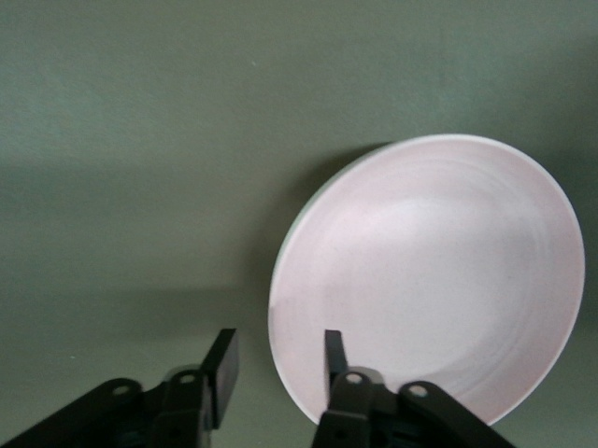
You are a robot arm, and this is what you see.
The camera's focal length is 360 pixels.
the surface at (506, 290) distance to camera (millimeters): 242
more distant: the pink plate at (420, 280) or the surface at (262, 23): pink plate at (420, 280)
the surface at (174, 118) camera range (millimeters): 203
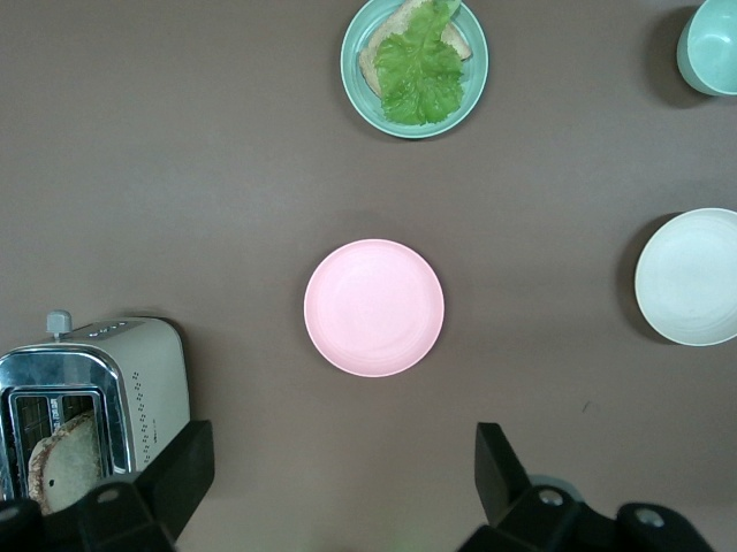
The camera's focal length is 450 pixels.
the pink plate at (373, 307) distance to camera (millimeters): 657
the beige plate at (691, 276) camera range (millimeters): 645
